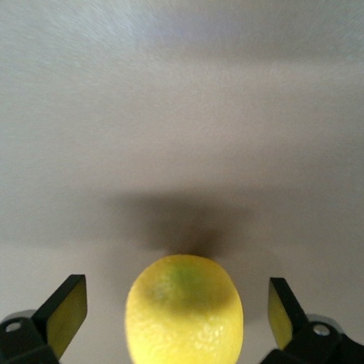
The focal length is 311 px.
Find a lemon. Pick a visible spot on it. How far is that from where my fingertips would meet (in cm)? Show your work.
Where the fingertips would meet: at (178, 292), depth ≈ 16.4 cm
Lemon: at (184, 310), depth ≈ 13.7 cm
Ahead = object depth − fingertip depth = 13.7 − 16.4 = -2.7 cm
Right of the fingertips ≈ 0.4 cm
Down from the fingertips ≈ -0.2 cm
Distance = √(ahead² + right² + down²) = √((-2.7)² + 0.4² + (-0.2)²) = 2.7 cm
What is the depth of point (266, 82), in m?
0.143
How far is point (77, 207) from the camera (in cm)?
18.3
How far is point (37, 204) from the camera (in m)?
0.185
